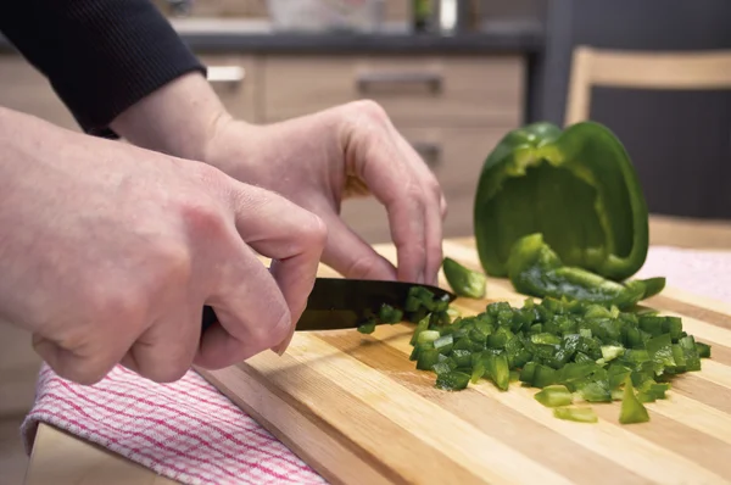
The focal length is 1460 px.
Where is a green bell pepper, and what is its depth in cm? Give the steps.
Location: (563, 200)
Edges: (479, 179), (647, 221)
Span in the image = √((647 − 479)² + (221 − 179)²) = 173 px
Actual span ≈ 9.1 cm
Depth = focal length × actual span / span in the image = 1460 × 9.1 / 173 = 76.8 cm
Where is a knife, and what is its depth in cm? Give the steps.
Location: (346, 302)
Edges: (202, 322), (456, 295)
Span in the image = √((456 − 202)² + (322 − 295)²) = 255 px
Actual span ≈ 10.9 cm
Depth = focal length × actual span / span in the image = 1460 × 10.9 / 255 = 62.4 cm
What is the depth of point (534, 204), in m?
0.774
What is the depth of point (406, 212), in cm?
67.2
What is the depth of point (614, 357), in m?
0.579
